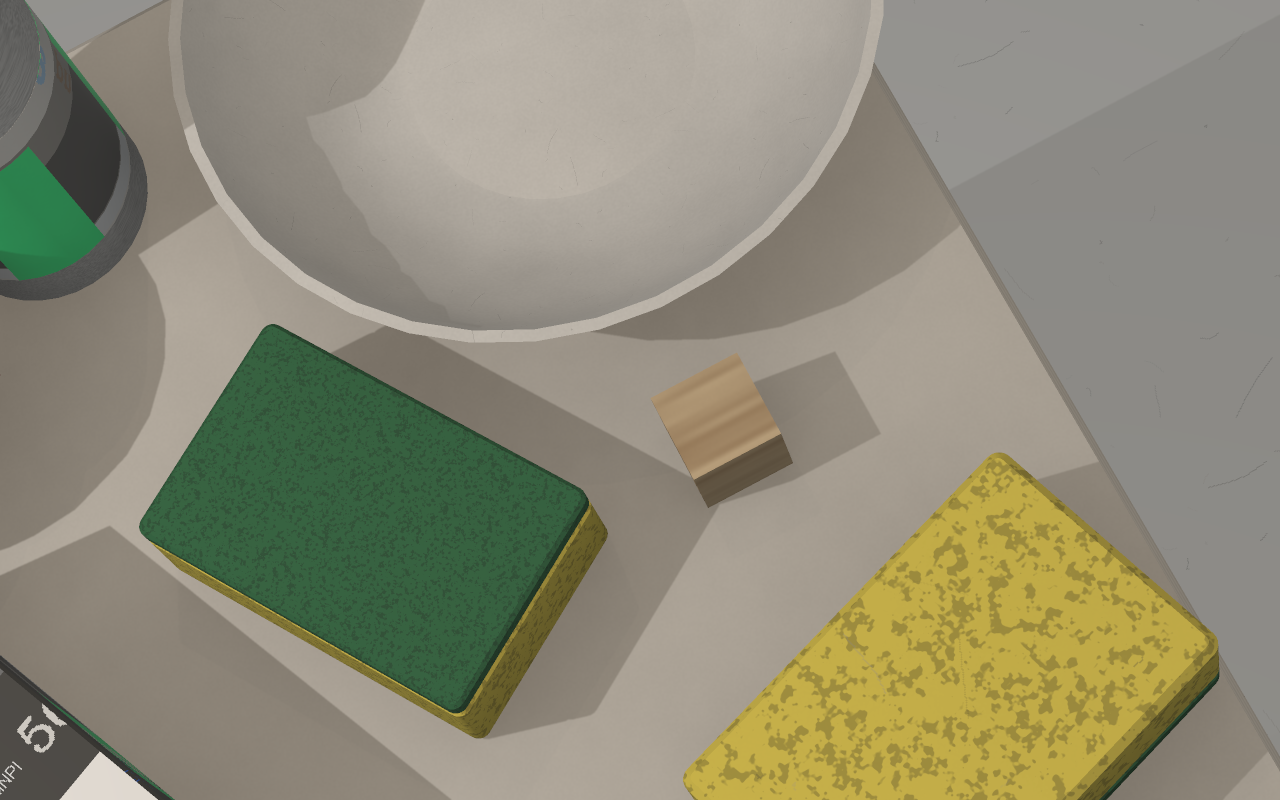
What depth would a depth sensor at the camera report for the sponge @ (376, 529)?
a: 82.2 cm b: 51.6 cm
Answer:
a
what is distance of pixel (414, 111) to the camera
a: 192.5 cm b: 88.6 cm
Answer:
b
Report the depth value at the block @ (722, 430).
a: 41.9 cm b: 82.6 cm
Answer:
b
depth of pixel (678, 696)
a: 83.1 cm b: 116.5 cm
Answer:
a
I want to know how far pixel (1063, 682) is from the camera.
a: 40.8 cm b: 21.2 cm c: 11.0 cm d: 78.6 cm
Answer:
d
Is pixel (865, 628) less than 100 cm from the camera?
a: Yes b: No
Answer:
a
